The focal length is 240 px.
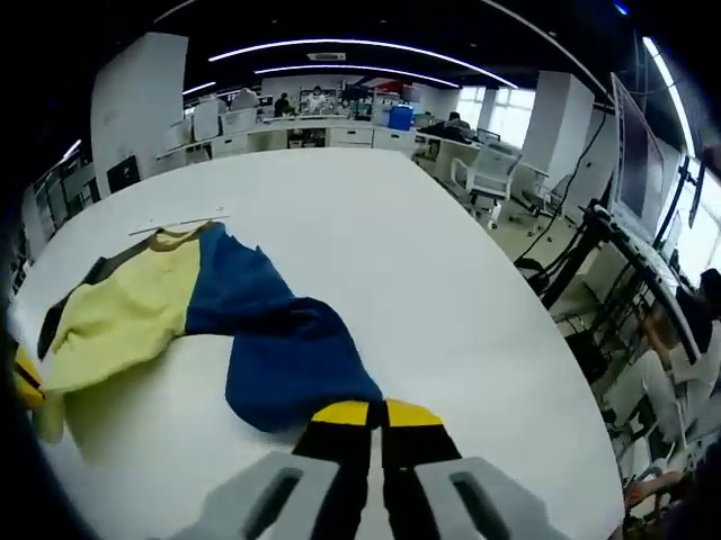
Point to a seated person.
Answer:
(676,338)

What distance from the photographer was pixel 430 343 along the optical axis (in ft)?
0.678

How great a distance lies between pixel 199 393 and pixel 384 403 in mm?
153

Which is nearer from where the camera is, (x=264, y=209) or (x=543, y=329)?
(x=543, y=329)

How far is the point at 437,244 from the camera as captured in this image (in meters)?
0.332

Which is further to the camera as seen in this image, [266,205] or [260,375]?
[266,205]

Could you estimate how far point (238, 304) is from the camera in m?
0.200

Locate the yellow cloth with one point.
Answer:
(124, 314)

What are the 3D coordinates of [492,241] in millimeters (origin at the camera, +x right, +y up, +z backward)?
(210, 83, -368)

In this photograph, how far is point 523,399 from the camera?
0.541 ft

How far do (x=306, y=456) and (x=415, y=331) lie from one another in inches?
6.54

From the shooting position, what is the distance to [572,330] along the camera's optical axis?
4.005 ft

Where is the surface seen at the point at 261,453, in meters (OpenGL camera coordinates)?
(-0.075, -0.112, -0.121)

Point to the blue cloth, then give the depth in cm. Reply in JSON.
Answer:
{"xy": [282, 354], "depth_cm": 16.0}

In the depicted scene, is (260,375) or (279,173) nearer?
(260,375)

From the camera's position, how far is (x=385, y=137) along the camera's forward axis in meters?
1.869

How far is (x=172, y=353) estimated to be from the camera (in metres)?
0.159

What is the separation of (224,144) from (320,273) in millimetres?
2256

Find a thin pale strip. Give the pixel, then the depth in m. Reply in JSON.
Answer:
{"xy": [180, 225], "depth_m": 0.324}

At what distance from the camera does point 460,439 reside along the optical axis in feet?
0.467

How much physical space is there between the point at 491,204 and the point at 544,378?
9.072 feet
